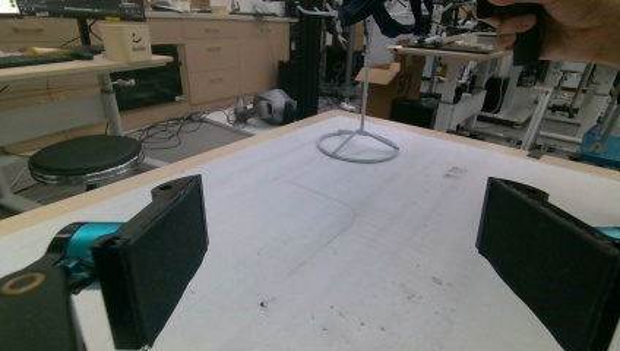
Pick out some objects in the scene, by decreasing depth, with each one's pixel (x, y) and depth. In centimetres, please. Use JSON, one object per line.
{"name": "wooden drawer cabinet", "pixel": [211, 85], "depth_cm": 283.9}
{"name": "wooden drawer cabinet", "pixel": [201, 54], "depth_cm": 268.1}
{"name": "cardboard box", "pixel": [401, 78], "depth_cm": 224.4}
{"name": "beige box", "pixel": [123, 41], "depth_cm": 132.5}
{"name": "black round stool", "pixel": [89, 161], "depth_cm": 97.4}

